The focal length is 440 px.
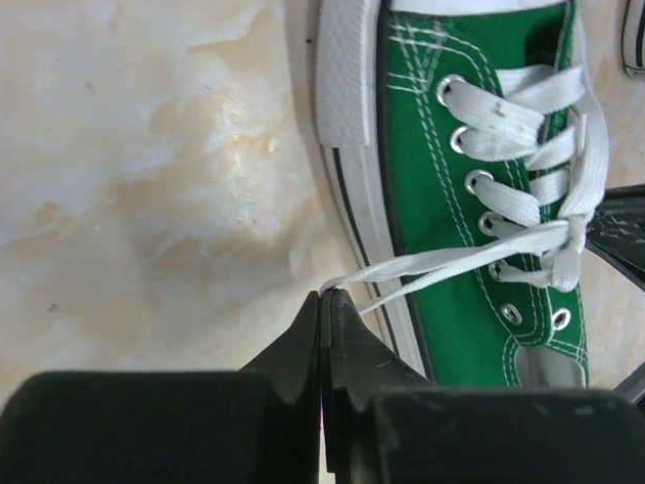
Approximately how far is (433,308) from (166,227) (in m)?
0.100

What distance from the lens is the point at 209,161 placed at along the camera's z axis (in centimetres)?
13.3

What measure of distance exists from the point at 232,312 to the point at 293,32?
0.093m

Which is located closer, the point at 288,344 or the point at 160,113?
the point at 288,344

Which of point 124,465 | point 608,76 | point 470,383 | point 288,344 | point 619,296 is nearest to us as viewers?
point 124,465

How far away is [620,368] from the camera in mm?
392

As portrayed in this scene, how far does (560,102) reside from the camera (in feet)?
0.440

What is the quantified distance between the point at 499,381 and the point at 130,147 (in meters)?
0.171

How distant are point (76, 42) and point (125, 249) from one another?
0.054 metres

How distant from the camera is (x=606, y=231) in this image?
0.200m

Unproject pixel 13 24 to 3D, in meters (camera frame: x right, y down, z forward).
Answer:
(-0.070, -0.049, 0.100)

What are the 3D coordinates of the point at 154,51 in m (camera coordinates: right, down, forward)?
(-0.045, -0.050, 0.117)

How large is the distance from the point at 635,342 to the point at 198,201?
16.76 inches

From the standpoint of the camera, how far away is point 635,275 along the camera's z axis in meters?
0.198

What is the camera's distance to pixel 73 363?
12.7 centimetres

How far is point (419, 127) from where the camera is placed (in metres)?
0.133

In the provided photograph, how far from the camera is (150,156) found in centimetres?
12.4

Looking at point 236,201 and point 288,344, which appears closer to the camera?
point 288,344

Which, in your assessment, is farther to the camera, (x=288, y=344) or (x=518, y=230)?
(x=518, y=230)

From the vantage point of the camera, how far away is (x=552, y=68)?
0.137 metres

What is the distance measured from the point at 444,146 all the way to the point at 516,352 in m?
0.102

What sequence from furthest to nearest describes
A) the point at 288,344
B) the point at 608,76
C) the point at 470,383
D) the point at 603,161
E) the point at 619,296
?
the point at 619,296 → the point at 608,76 → the point at 470,383 → the point at 603,161 → the point at 288,344

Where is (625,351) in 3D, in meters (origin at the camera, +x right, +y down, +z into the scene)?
(0.270, 0.098, 0.386)
